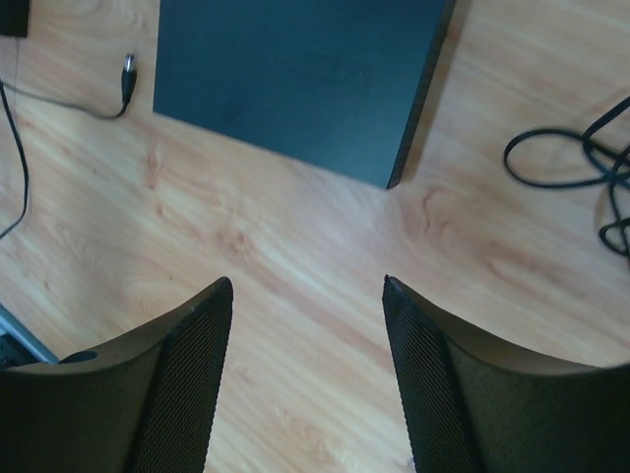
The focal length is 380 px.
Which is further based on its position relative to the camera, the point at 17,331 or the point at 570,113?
the point at 17,331

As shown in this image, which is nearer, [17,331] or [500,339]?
[500,339]

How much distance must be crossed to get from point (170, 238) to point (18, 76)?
0.687 ft

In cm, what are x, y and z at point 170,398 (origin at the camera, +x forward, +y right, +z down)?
(8.4, -3.1, 3.6)

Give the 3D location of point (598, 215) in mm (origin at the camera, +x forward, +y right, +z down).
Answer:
(170, 130, -9)

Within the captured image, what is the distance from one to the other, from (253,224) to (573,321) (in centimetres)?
19.0

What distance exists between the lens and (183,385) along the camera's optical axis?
9.3cm

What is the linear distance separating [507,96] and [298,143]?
0.335 ft

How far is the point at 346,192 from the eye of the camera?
223 millimetres

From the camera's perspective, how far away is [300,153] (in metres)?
0.202

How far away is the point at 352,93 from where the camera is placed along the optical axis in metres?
0.181

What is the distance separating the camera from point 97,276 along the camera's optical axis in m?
0.357

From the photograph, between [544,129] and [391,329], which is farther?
[544,129]

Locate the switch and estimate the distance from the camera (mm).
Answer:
(296, 80), 192 mm

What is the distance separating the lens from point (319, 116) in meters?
0.192

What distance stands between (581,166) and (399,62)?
94 millimetres

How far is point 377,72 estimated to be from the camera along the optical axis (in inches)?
6.83

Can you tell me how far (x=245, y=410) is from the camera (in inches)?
12.27
